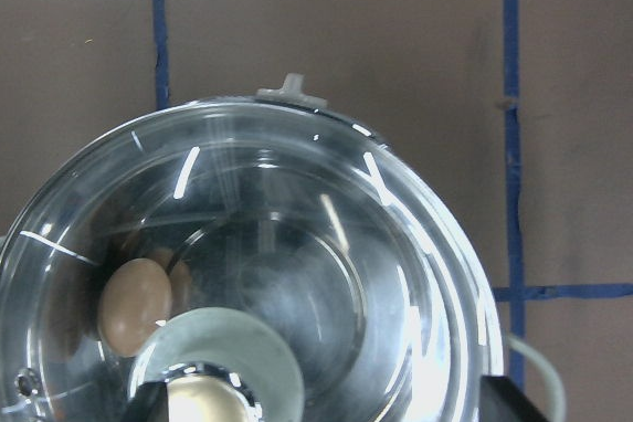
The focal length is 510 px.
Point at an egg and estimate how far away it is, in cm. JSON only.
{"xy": [136, 298], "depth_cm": 29.8}
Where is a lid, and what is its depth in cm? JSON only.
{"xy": [273, 210], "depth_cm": 31.3}
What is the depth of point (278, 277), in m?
0.321
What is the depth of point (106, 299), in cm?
29.4
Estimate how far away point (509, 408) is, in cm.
12.6
